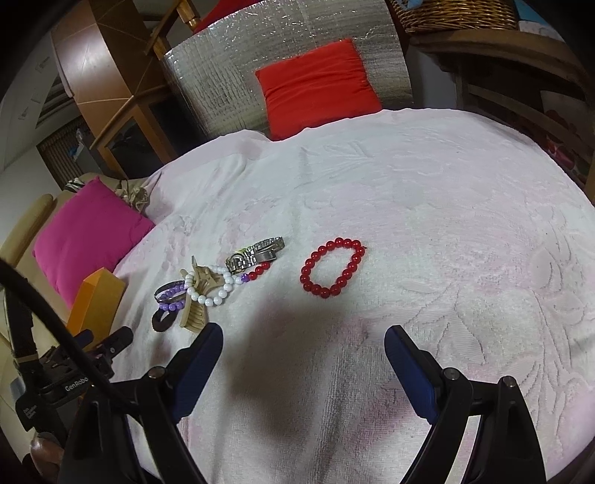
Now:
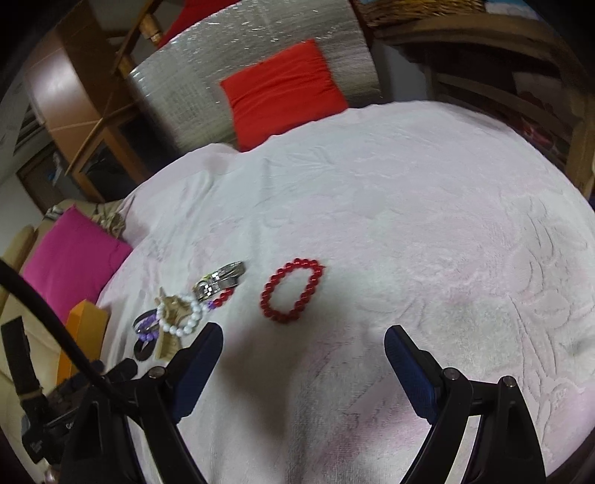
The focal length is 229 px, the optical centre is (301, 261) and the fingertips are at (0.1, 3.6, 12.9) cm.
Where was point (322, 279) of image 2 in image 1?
[364, 259]
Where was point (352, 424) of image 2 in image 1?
[390, 400]
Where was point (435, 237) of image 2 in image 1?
[468, 232]
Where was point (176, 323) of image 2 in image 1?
[205, 293]
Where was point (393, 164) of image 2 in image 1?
[429, 163]
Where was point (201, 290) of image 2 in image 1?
[235, 262]
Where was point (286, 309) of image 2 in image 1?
[327, 284]
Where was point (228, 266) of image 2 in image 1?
[266, 240]
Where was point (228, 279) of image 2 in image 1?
[265, 253]
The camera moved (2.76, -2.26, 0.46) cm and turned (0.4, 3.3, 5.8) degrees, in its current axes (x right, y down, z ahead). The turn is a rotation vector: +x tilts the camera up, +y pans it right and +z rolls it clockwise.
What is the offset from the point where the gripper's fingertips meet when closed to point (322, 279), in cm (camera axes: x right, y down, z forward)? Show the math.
Same point in image 1: (364, 259)
Lens distortion: small
With the camera's turn undone = (364, 259) rotated by (-0.4, -3.3, -5.8) degrees = (350, 255)
Shift in x = 350 - 322 = 28 px
Pixels from centre = 350 - 301 = 49 px
Depth = (focal length · move right - pixels from centre · move ahead) / shift = (229 · 2.76 - 49 · 0.46) / 28 = (632.04 - 22.54) / 28 = 609.5 / 28 = 21.8 cm
Right of the camera = (x - centre x) · depth / focal length = (322 - 301) · 21.8 / 229 = 2.0 cm
Down from the camera = (y - centre y) · depth / focal length = (279 - 261) · 21.8 / 229 = 1.7 cm
Offset = (right, down, depth) - fingertips = (2.0, 1.7, 21.8) - (0.1, 3.6, 12.9) = (1.9, -1.9, 8.9) cm
Is that point where the fingertips would close? no
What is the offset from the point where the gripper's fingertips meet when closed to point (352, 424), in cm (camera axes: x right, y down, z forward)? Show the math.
Same point in image 1: (390, 400)
Lens distortion: too large to triangulate
Estimated depth ≈ 12.4 cm
Right of the camera ≈ 3.5 cm
Down from the camera ≈ 11.2 cm
Offset = (right, down, depth) - fingertips = (3.5, 11.2, 12.4) - (0.1, 3.6, 12.9) = (3.4, 7.6, -0.5) cm
Is that point where the fingertips would close? no
